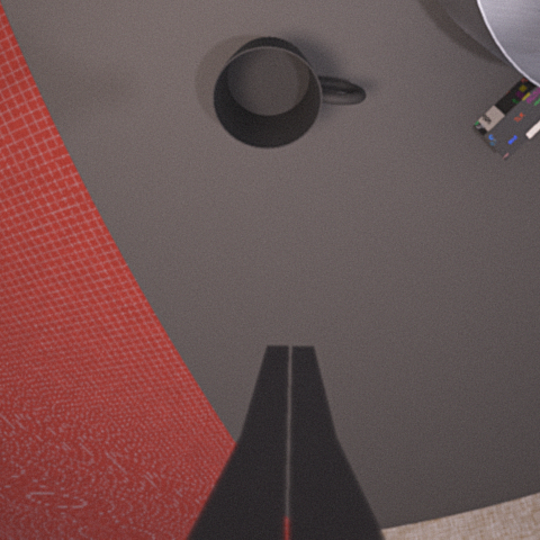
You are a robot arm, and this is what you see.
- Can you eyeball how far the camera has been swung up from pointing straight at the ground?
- 38 degrees
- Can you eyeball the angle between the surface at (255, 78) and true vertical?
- 90 degrees
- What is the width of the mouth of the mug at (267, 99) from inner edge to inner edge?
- 84 millimetres
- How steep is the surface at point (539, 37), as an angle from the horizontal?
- 0 degrees
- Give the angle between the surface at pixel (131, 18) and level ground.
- 0 degrees
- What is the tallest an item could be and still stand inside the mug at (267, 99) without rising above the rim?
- 64 millimetres
